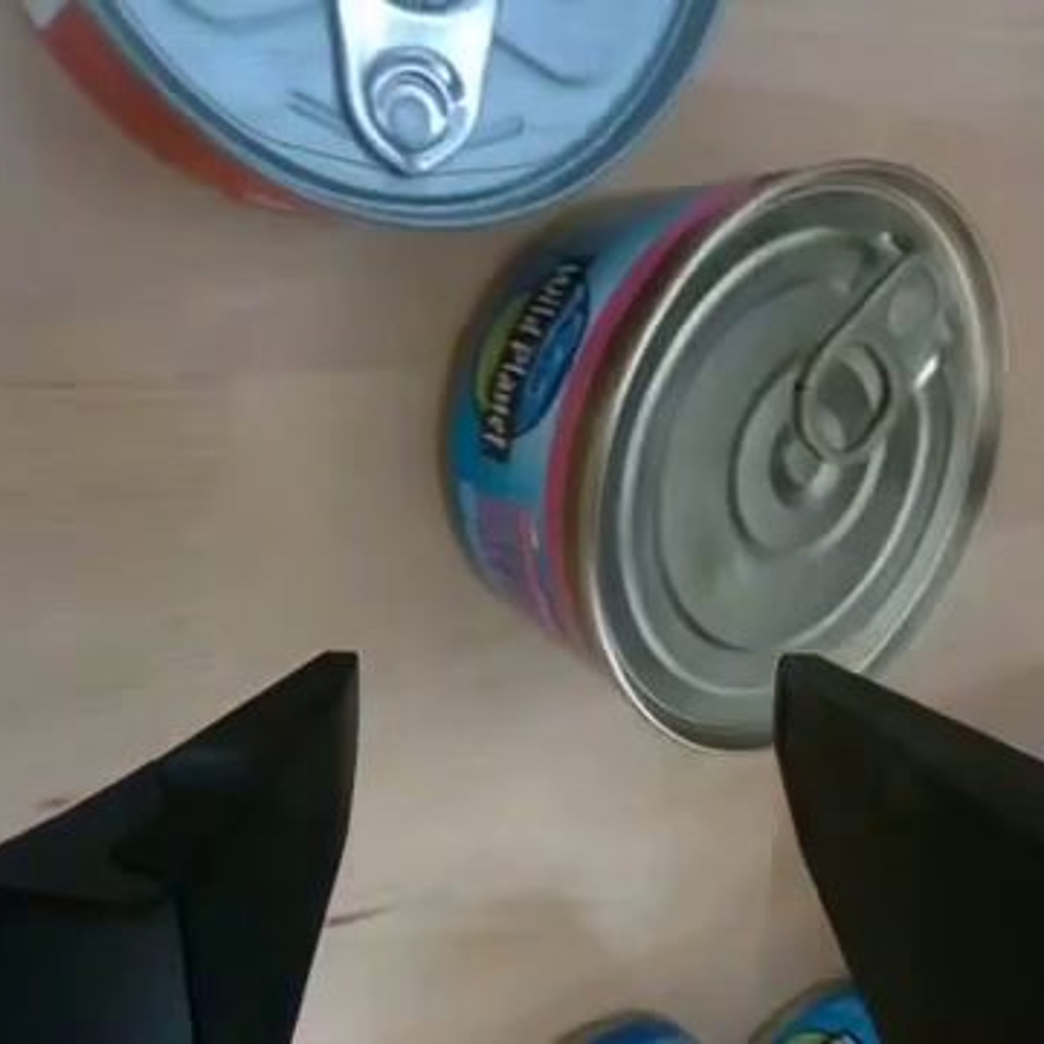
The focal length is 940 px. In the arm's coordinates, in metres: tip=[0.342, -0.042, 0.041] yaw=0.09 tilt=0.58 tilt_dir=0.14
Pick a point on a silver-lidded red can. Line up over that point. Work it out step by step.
Silver-lidded red can: at (392, 91)
Going straight down, the gripper lands at: (361, 576)
Error right in the image ≈ -0.008 m (measured in the arm's xy plane; from this camera angle, the point appears right of the landing spot)
Error up in the image ≈ 0.066 m
Image right, in the arm's axes = (cos(yaw), sin(yaw)) = (cos(0.09), sin(0.09)) = (0.996, 0.090)
Image up, in the arm's axes = (-sin(yaw), cos(yaw)) = (-0.090, 0.996)
Move = error right × image right + error up × image up = -0.008 × (0.996, 0.090) + 0.066 × (-0.090, 0.996) = (-0.014, 0.065) m
Target = tip + move = (0.342, -0.042) + (-0.014, 0.065) = (0.328, 0.023) m
Distance to move = √((-0.014)² + 0.065²) = 0.066 m
Already lined up (within 0.02 m)? 0.066 ≥ 0.02, so no
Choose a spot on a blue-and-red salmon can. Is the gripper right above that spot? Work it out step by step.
Blue-and-red salmon can: at (738, 436)
Going straight down, the gripper lands at: (361, 576)
Error right in the image ≈ 0.032 m
Error up in the image ≈ 0.027 m
Image right, in the arm's axes = (cos(yaw), sin(yaw)) = (cos(0.09), sin(0.09)) = (0.996, 0.090)
Image up, in the arm's axes = (-sin(yaw), cos(yaw)) = (-0.090, 0.996)
Move = error right × image right + error up × image up = 0.032 × (0.996, 0.090) + 0.027 × (-0.090, 0.996) = (0.029, 0.030) m
Target = tip + move = (0.342, -0.042) + (0.029, 0.030) = (0.371, -0.012) m
Distance to move = √(0.029² + 0.030²) = 0.042 m
Lined up (within 0.02 m)? 0.042 ≥ 0.02, so no
